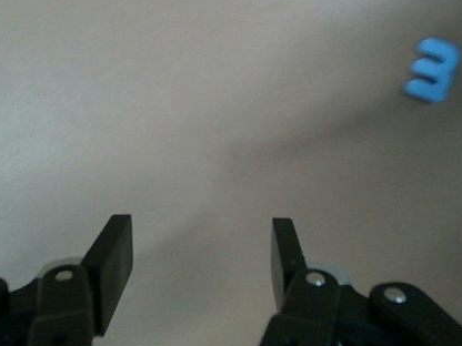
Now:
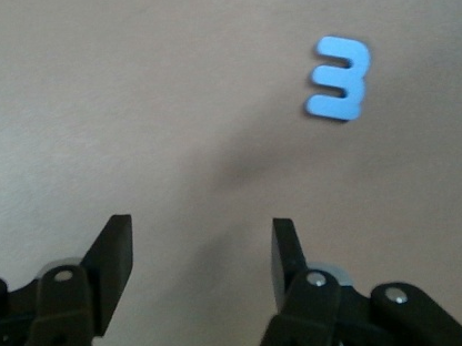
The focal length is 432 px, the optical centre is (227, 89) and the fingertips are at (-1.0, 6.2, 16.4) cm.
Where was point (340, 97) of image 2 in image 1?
[431, 83]
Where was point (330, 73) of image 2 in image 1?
[426, 66]
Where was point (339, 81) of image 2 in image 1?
[432, 72]
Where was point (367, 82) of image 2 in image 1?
[455, 74]
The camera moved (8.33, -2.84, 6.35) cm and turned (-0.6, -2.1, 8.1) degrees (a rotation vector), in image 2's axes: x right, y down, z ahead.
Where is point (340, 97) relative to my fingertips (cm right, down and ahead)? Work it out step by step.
Match in image 1: (431, 83)
Lens distortion: small
Corrected for the turn = (431, 83) rotated by (0.6, 2.1, -8.1) degrees = (448, 48)
Shift in x = 448 − 340 = 108 px
Pixels from centre = 448 − 227 = 221 px
Depth = (focal length × move right − pixels from centre × move ahead) ÷ shift = (432 × 8.33 − 221 × 6.35) ÷ 108 = (3598.56 − 1403.35) ÷ 108 = 2195.21 ÷ 108 = 20.3 cm
Right of the camera = (x − centre x) × depth ÷ focal length = (340 − 227) × 20.3 ÷ 432 = 5.3 cm
Down from the camera = (y − centre y) × depth ÷ focal length = (97 − 89) × 20.3 ÷ 432 = 0.4 cm
From the fingertips = (right, down, depth) − fingertips = (5.3, 0.4, 20.3) − (-1.0, 6.2, 16.4) = (6.3, -5.8, 3.9) cm
Between the fingers? no
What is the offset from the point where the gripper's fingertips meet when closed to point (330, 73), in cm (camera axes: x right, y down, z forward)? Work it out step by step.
Match in image 1: (426, 66)
Lens distortion: small
Corrected for the turn = (426, 66) rotated by (0.6, 2.1, -8.1) degrees = (440, 32)
Shift in x = 440 − 330 = 110 px
Pixels from centre = 440 − 227 = 213 px
Depth = (focal length × move right − pixels from centre × move ahead) ÷ shift = (432 × 8.33 − 213 × 6.35) ÷ 110 = (3598.56 − 1352.55) ÷ 110 = 2246.01 ÷ 110 = 20.4 cm
Right of the camera = (x − centre x) × depth ÷ focal length = (330 − 227) × 20.4 ÷ 432 = 4.9 cm
Down from the camera = (y − centre y) × depth ÷ focal length = (73 − 89) × 20.4 ÷ 432 = -0.8 cm
From the fingertips = (right, down, depth) − fingertips = (4.9, -0.8, 20.4) − (-1.0, 6.2, 16.4) = (5.9, -7.0, 4.0) cm
Between the fingers? no
